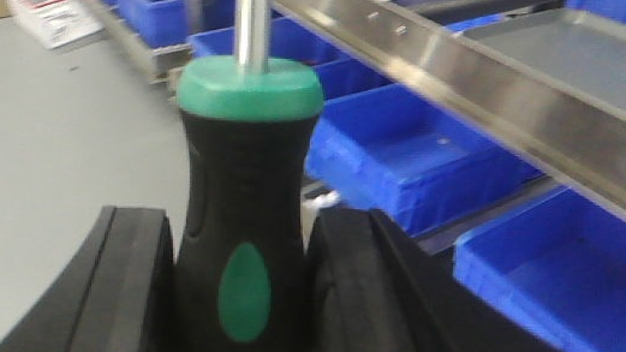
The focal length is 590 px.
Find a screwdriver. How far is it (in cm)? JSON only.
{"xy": [251, 106], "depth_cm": 10.0}
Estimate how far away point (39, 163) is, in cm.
207.9
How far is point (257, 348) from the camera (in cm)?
10.1
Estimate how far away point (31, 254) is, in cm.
171.4
